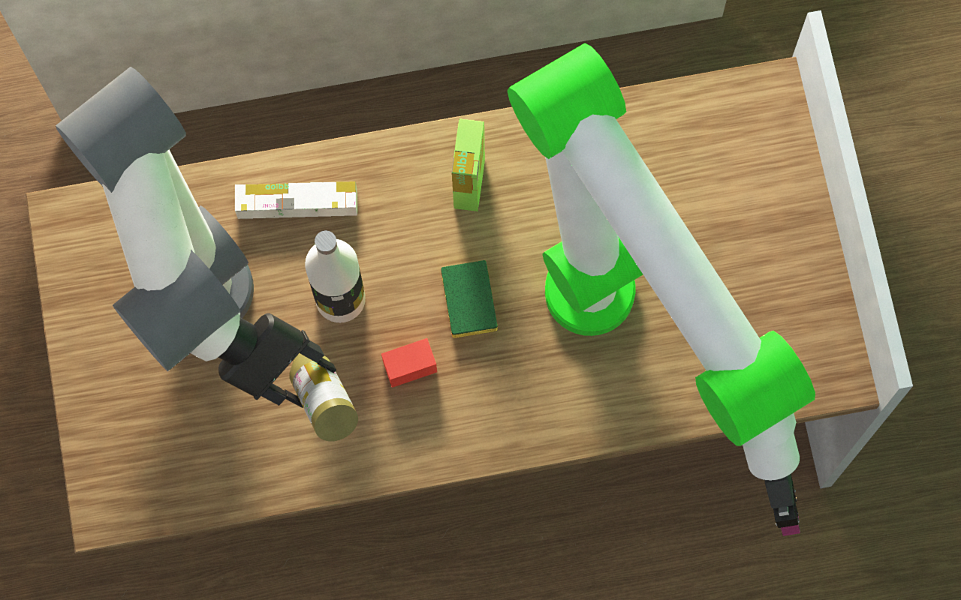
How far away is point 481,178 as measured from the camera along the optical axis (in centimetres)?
334.0

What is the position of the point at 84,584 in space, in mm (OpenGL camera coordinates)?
(-697, -501, -3844)

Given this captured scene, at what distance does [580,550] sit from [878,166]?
0.906 meters

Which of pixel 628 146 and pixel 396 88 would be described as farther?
pixel 396 88

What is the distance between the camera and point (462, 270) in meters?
3.301

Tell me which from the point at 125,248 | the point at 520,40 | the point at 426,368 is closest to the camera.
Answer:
the point at 125,248

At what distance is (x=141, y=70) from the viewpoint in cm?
385.1

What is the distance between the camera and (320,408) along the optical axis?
2848mm

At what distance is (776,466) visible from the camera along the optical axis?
280.4 cm

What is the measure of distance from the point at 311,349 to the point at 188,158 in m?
1.268

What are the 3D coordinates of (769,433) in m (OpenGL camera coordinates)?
(0.364, -0.169, -2.758)

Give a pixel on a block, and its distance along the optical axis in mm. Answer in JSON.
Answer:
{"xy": [409, 362], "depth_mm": 3235}

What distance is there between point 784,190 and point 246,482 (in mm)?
933

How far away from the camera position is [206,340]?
2.761 metres

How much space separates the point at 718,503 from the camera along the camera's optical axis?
3.875 m

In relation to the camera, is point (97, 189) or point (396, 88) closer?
point (97, 189)

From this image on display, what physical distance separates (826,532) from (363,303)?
1053 millimetres

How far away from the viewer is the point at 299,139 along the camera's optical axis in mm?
4061
